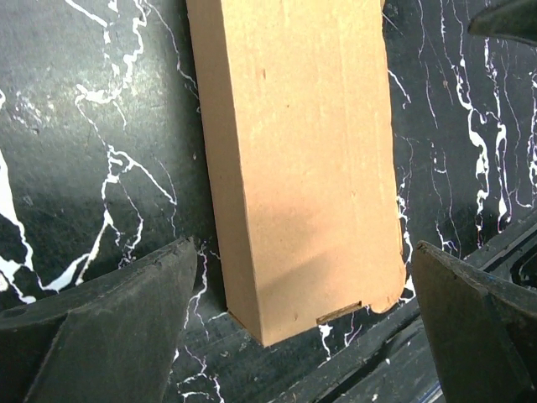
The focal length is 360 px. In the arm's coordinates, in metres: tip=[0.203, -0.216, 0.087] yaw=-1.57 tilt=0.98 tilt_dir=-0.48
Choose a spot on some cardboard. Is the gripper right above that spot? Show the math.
Cardboard: at (291, 54)
Going straight down, the gripper lands at: (276, 241)
Offset right in the image ~ 0.006 m
Offset up in the image ~ 0.085 m
Image right, in the arm's axes = (cos(yaw), sin(yaw)) = (cos(-1.57), sin(-1.57)) = (0.001, -1.000)
Image up, in the arm's axes = (-sin(yaw), cos(yaw)) = (1.000, 0.001)
Move = offset right * image right + offset up * image up = 0.006 * (0.001, -1.000) + 0.085 * (1.000, 0.001) = (0.085, -0.006) m
Target = tip + move = (0.203, -0.216) + (0.085, -0.006) = (0.288, -0.222) m
Distance to move = sqrt(0.085**2 + (-0.006)**2) = 0.085 m
Lined up (within 0.02 m)? 0.085 >= 0.02, so no
